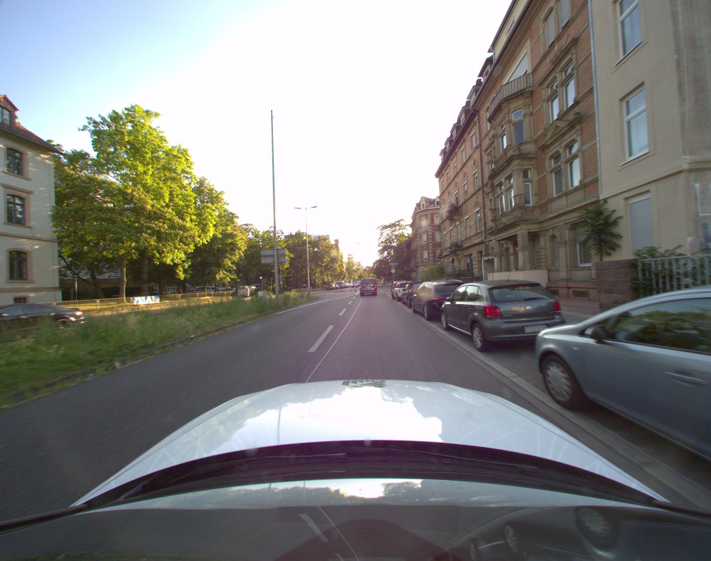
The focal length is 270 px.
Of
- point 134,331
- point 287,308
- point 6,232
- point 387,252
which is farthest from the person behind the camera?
point 387,252

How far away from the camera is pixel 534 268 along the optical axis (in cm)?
1550

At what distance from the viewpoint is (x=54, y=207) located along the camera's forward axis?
22.4 meters

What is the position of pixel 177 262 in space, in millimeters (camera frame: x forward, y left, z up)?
(28941, 19967, 1744)

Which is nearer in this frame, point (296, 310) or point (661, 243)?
point (661, 243)

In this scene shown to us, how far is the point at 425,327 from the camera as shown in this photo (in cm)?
878

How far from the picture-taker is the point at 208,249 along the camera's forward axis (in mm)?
32852

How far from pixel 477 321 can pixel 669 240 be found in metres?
8.23

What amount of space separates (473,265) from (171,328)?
24.6 metres

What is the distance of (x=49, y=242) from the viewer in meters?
21.9

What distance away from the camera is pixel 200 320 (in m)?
9.17

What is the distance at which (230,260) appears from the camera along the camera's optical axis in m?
37.1

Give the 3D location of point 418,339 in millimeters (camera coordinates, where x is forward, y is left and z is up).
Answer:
(6923, -1515, -1555)

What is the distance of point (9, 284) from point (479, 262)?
37.0 meters

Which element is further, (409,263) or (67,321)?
(409,263)

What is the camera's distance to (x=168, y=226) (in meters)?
24.8

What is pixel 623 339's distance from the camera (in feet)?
8.59

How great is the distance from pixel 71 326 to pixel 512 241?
21.4 meters

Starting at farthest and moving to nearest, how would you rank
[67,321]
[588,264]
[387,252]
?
[387,252] → [588,264] → [67,321]

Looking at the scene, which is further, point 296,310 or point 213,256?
point 213,256

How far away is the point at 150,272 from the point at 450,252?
117 feet

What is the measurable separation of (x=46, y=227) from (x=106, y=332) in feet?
85.2

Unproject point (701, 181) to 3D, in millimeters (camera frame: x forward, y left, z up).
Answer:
(8067, -10332, 2919)
